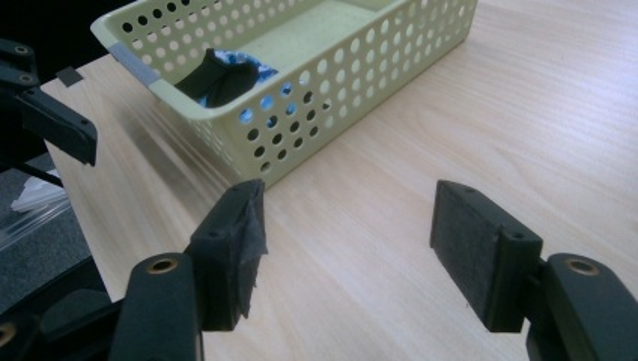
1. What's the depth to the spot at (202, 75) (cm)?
28.6 centimetres
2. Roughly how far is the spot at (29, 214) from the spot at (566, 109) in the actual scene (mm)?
1477 millimetres
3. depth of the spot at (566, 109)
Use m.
0.245 metres
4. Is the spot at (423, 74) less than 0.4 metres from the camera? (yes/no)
yes
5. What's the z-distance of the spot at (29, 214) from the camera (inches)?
43.9 inches
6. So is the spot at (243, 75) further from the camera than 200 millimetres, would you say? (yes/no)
yes
